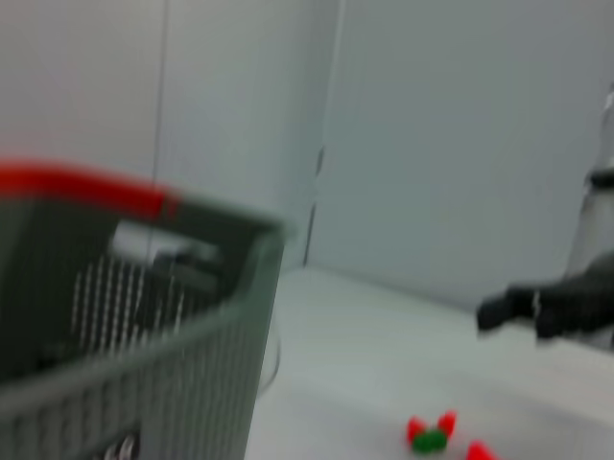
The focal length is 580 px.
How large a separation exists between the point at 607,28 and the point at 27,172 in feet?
2.409

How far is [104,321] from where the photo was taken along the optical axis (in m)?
0.489

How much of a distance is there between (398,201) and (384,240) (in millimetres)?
68

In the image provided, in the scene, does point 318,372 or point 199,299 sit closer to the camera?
point 199,299

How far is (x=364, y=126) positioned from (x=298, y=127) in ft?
0.418

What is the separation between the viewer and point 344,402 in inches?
21.37

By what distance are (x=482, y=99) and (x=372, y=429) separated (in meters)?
0.551

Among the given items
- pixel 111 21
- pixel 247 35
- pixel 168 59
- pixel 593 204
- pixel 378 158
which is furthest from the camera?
pixel 378 158

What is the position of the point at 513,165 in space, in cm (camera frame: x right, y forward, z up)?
(30.9, 85.5, 10.0)

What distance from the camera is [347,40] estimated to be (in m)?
0.934

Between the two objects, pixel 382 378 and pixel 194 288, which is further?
pixel 382 378

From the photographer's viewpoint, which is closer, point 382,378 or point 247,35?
point 382,378

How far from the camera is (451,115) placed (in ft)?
2.894

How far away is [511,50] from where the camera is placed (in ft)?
2.741

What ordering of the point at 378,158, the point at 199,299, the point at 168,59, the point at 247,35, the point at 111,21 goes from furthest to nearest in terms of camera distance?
the point at 378,158 → the point at 247,35 → the point at 168,59 → the point at 111,21 → the point at 199,299

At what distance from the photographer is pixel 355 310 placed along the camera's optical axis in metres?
0.794

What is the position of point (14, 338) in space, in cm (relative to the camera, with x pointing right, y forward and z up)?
(-23.7, 48.9, -8.7)

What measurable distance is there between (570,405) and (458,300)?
317 mm

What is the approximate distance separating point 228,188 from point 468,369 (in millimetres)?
360

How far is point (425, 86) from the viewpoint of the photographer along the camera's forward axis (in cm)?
89.2

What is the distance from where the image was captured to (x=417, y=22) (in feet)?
2.903

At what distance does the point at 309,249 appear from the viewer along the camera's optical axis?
3.319 feet

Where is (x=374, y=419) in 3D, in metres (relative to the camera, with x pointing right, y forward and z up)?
(0.065, 0.519, -0.164)
